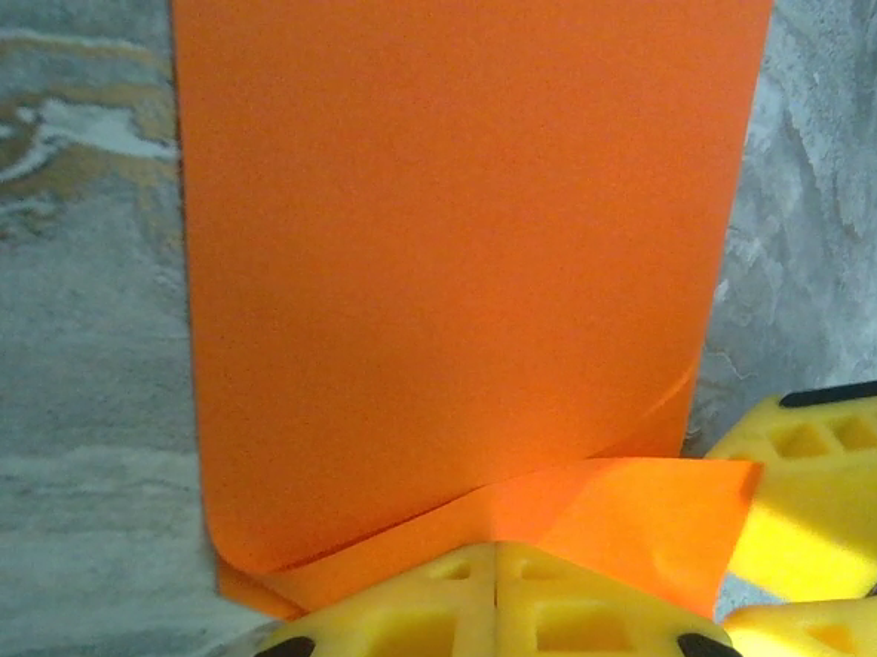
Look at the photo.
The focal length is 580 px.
TCP lateral offset to the bright orange paper located at x=456, y=206 (mm; positive means right):
-5
vertical aim offset for the bright orange paper located at x=456, y=206, gripper frame (mm; use signs: + is down):
-57
jaw tips to the bright orange paper located at x=456, y=206 forward along the tool axis (mm):
6
